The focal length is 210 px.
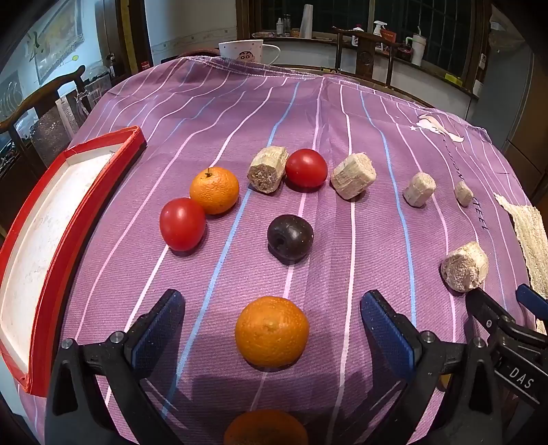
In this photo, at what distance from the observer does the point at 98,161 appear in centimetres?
20.8

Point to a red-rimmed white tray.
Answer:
(51, 219)

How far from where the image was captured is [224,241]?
13.6cm

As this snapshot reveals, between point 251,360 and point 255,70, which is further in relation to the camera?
point 255,70

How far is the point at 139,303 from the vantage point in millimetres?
107

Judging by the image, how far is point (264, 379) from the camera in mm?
86

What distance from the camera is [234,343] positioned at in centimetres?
9.7

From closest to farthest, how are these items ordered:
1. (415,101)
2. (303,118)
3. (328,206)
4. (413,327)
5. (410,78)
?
(413,327), (328,206), (303,118), (415,101), (410,78)

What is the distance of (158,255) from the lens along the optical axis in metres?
0.128

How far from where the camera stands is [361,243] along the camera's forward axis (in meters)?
0.132

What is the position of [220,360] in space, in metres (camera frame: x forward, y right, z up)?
(0.091, -0.027, -0.068)

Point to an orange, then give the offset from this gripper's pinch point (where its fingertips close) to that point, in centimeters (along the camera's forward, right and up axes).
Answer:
(271, 331), offset (-5.3, 0.0, -0.6)

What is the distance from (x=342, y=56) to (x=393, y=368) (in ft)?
5.215

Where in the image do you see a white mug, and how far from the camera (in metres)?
[241, 50], 0.325 metres

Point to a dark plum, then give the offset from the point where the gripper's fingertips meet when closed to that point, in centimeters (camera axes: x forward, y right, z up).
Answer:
(290, 239), offset (-1.5, 1.0, 3.0)

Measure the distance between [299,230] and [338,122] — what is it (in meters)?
0.181

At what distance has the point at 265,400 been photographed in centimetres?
7.8

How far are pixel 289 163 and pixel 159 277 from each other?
0.123 m

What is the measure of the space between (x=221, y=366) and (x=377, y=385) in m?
0.083

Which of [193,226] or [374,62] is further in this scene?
[374,62]

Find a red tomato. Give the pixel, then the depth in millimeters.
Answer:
(182, 223), 117 millimeters

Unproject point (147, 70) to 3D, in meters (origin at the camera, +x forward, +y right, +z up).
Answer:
(0.302, -0.281, 0.357)
